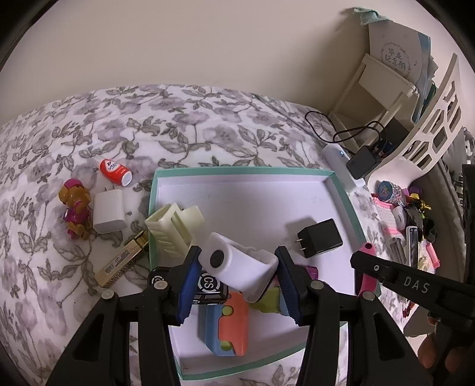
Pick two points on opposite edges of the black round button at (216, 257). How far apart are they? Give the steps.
Real span: about 1.0 cm
Opposite edges: (212, 267), (221, 250)
Span in the image = sqrt((221 - 212)^2 + (267 - 250)^2) = 19 px
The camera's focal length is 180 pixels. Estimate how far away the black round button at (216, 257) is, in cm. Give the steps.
Distance from the camera = focal length * real span / span in the image = 180 * 1.0 / 19 = 9.5 cm
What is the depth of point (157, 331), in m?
0.050
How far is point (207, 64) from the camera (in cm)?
36.4
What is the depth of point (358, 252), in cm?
14.9
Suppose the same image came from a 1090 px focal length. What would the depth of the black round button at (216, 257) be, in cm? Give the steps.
Distance from the camera = focal length * real span / span in the image = 1090 * 1.0 / 19 = 57.4 cm
